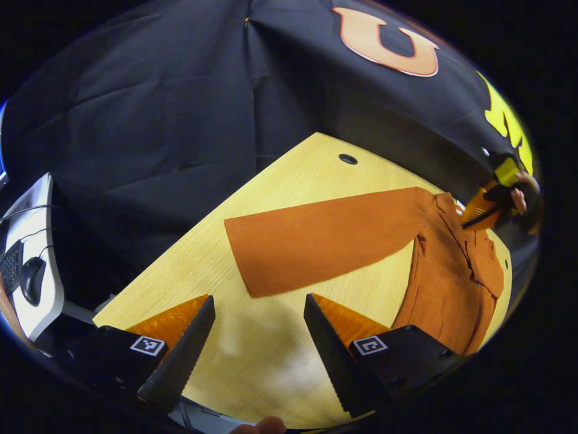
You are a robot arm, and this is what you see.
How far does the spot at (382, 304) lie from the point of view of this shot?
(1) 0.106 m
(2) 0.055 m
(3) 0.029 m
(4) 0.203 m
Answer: 4
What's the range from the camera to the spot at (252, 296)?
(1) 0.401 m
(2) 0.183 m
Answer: 2
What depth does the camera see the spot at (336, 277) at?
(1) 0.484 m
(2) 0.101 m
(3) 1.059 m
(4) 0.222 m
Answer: 4
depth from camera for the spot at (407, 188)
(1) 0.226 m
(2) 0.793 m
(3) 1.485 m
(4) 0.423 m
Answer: 4
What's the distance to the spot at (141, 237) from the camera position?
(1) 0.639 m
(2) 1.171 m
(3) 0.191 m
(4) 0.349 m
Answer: 1
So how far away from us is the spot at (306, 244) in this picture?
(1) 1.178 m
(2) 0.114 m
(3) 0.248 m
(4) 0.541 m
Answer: 3
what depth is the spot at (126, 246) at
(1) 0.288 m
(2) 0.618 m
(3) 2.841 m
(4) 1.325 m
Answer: 2
